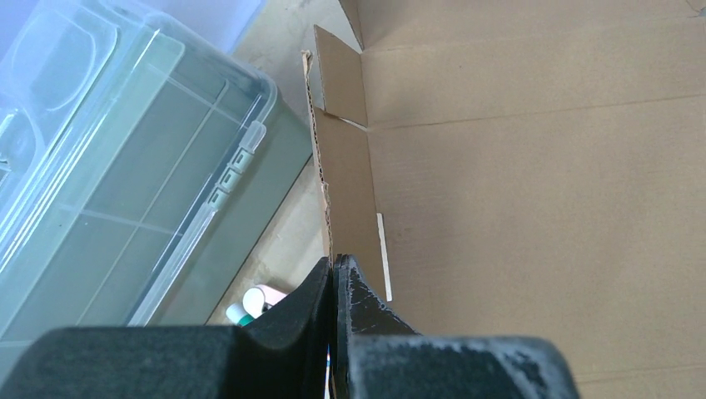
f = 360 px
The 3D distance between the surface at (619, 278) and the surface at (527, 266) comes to 0.058 m.
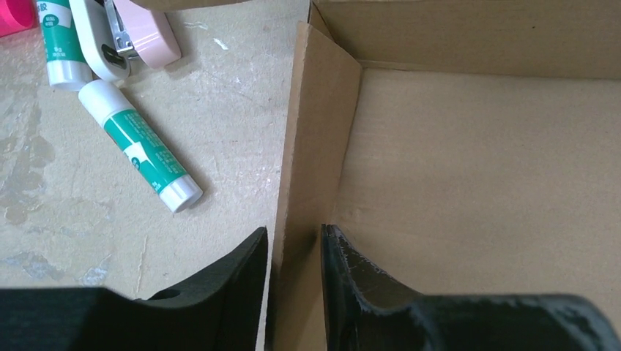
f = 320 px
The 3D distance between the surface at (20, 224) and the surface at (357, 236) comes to 0.209 m.
